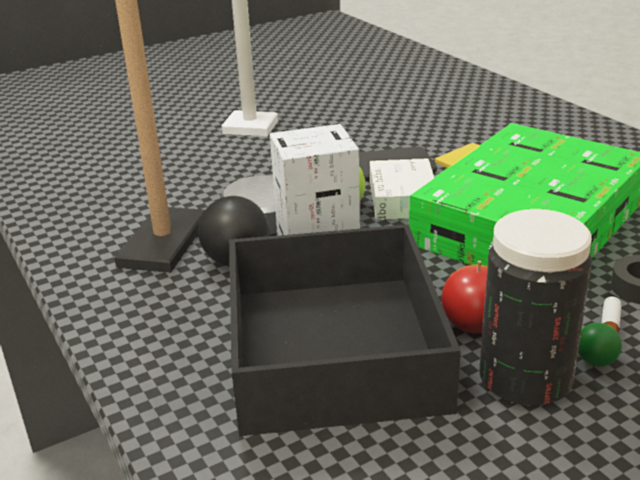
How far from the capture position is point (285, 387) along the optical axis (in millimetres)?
581

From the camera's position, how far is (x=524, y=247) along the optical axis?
0.554m

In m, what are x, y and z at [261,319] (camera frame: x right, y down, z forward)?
(-0.052, 0.071, 0.721)

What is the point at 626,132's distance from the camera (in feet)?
3.448

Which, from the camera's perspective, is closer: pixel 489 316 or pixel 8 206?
pixel 489 316

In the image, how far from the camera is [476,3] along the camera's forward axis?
4708 millimetres

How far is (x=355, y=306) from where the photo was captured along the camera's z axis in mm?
732

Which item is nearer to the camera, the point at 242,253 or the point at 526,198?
the point at 242,253

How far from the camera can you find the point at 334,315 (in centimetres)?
72.2

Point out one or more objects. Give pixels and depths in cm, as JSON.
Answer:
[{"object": "ball", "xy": [599, 344], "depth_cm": 63.2}, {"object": "box", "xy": [396, 185], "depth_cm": 88.0}]

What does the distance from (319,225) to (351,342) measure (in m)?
0.134

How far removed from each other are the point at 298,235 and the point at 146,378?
0.602 feet

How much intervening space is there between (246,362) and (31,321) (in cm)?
104.1

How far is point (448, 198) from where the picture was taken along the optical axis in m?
0.789

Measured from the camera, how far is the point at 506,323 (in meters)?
0.583

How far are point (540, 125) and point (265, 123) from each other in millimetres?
368

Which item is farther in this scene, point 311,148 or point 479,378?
point 311,148

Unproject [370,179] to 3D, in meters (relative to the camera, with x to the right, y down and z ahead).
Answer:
(0.059, -0.070, 0.943)
